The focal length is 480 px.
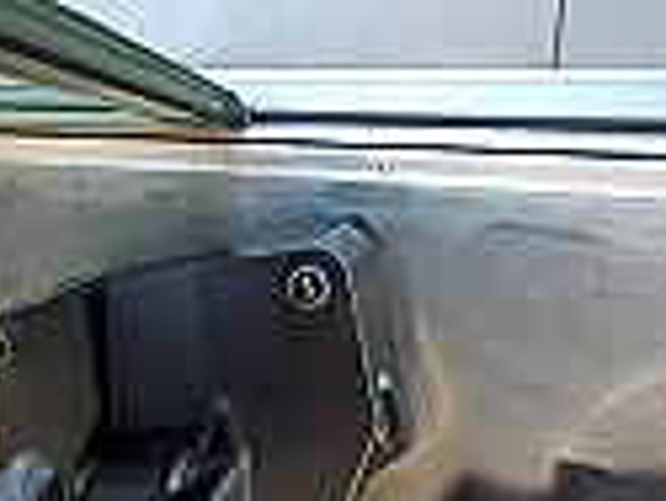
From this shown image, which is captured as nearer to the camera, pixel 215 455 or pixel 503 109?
pixel 215 455

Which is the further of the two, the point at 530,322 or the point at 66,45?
the point at 530,322

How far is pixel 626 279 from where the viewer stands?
75.9 cm

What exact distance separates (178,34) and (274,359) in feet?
2.148

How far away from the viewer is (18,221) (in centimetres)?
106.5

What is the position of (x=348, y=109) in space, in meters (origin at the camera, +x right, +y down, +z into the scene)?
(0.028, -0.249, 0.845)

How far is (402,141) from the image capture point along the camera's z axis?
838 mm

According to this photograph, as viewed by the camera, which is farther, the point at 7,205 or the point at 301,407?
the point at 7,205

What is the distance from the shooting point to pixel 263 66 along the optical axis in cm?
87.6

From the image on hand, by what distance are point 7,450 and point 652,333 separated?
107.6 centimetres

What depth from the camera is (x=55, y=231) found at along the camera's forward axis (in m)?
1.039

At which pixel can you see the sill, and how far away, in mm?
(487, 98), 779 mm

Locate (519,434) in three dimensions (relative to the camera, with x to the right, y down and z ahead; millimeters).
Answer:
(316, 313, 815)

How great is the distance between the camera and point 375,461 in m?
0.630

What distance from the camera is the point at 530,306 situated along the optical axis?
79.9 cm

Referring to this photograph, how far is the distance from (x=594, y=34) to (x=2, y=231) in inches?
47.90

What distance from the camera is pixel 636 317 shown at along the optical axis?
758 millimetres

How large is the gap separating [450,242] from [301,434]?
0.402 m
